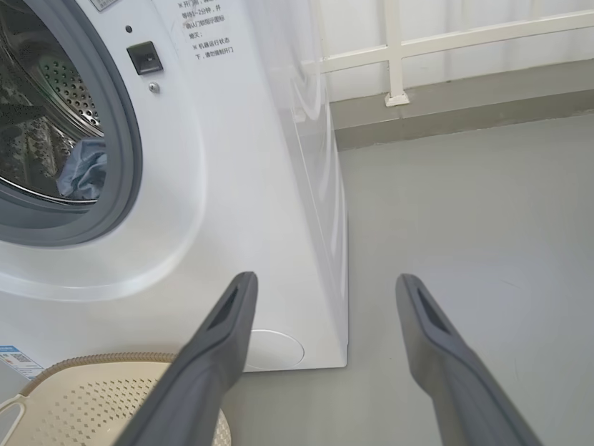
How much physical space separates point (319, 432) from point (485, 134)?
2.983 feet

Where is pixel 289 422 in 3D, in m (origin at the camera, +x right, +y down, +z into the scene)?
(-0.009, 0.273, 0.475)

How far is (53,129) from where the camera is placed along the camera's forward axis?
0.631 meters

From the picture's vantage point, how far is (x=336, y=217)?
1.804 feet

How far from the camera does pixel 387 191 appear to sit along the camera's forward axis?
2.840 feet

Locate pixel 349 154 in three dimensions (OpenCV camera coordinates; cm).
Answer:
(16.1, -21.0, 106.8)

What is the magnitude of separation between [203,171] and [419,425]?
400 millimetres

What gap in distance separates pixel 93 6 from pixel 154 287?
0.939 feet

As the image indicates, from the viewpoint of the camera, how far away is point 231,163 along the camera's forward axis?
1.000 feet

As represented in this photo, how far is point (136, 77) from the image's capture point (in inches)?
11.22

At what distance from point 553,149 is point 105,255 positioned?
1.000 meters

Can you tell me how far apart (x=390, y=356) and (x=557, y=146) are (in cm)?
74.2

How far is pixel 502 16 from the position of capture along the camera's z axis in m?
0.930

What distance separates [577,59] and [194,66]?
4.223 feet

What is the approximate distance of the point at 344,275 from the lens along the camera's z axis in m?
0.564

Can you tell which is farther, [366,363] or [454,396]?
[366,363]

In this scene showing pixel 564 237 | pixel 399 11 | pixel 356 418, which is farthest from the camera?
pixel 399 11

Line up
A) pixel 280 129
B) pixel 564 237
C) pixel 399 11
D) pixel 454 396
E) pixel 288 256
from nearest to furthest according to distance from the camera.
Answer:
pixel 454 396 < pixel 280 129 < pixel 288 256 < pixel 564 237 < pixel 399 11

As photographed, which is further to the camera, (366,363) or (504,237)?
(504,237)

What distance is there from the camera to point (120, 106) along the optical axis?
0.300 meters

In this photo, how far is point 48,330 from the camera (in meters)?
0.503

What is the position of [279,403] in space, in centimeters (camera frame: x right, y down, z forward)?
(-2.5, 25.9, 50.0)

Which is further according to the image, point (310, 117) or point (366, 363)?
point (366, 363)
